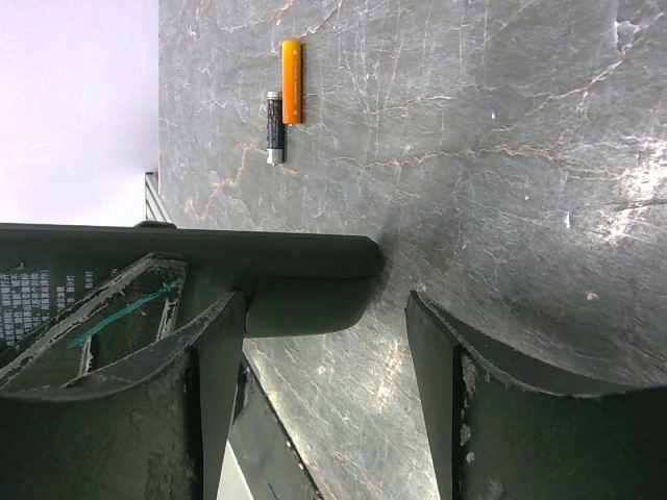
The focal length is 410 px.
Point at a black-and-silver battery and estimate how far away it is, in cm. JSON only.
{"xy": [274, 125], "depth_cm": 24.2}
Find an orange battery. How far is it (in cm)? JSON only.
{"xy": [293, 114], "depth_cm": 22.3}
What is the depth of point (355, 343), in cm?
21.1
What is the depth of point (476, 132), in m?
0.138
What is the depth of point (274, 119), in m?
0.241
